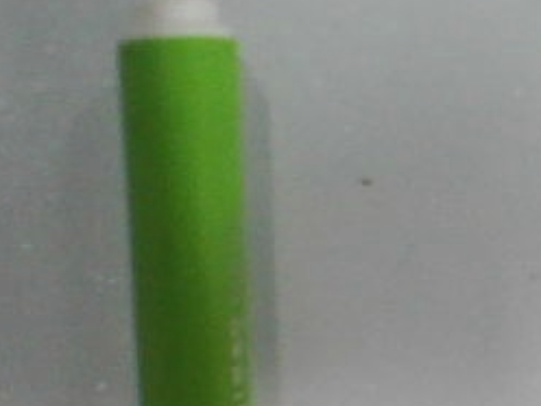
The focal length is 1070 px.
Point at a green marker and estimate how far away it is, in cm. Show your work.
Pixel: (177, 62)
Edges: (142, 398), (249, 394)
Size in the image = √((249 − 142)² + (398 − 394)²) = 107 px
Real size ≈ 1.4 cm
Distance = focal length × real size / size in the image = 1070 × 1.4 / 107 = 14.0 cm
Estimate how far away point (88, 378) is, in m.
0.153
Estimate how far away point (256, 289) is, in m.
0.154
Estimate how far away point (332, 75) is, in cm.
15.1
